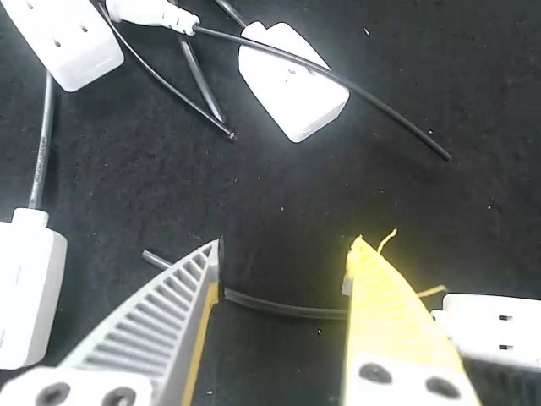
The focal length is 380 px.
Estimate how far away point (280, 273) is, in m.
0.167
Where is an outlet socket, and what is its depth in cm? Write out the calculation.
Position in the image: (495, 325)
Endpoints: (484, 361), (491, 295)
Span in the image = sqrt((491 - 484)^2 + (361 - 295)^2) = 66 px
Physical span: about 2.7 cm
Depth = focal length * physical span / span in the image = 380 * 2.7 / 66 = 15.5 cm
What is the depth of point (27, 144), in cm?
16.4
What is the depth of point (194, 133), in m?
0.175
